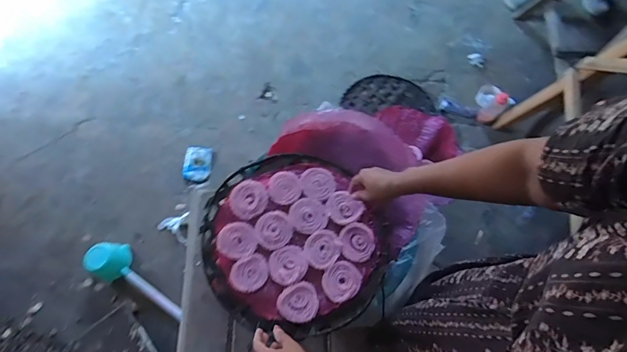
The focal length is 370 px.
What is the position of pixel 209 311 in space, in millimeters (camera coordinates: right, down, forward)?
(-280, 367, 998)

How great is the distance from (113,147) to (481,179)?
1.367 metres

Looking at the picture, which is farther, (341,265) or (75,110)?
(75,110)

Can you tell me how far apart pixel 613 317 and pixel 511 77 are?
1630mm

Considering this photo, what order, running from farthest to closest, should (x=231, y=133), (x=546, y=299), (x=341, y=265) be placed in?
(x=231, y=133)
(x=341, y=265)
(x=546, y=299)

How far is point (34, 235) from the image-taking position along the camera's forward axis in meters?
1.350

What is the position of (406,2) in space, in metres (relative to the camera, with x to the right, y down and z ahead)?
(0.423, -0.791, 1.686)

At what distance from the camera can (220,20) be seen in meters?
1.591

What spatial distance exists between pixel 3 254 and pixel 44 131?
1.582 feet

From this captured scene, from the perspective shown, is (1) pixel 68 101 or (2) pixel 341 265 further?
(1) pixel 68 101

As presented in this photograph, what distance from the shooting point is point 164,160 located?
57.10 inches

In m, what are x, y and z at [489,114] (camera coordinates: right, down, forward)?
(0.710, -0.248, 1.493)

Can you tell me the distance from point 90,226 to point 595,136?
149.1 centimetres

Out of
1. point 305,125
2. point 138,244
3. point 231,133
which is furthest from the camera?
point 231,133

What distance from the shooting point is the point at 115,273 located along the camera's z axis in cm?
128.4

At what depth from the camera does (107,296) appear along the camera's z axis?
4.468 ft

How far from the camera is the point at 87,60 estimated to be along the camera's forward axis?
163.3 centimetres

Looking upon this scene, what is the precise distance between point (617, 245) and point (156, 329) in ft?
4.258

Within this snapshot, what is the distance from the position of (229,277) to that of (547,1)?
64.89 inches

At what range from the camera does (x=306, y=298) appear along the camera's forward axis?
75.7cm

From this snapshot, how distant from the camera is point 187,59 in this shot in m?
1.606

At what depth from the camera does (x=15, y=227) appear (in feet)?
4.439

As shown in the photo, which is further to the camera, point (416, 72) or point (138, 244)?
point (416, 72)
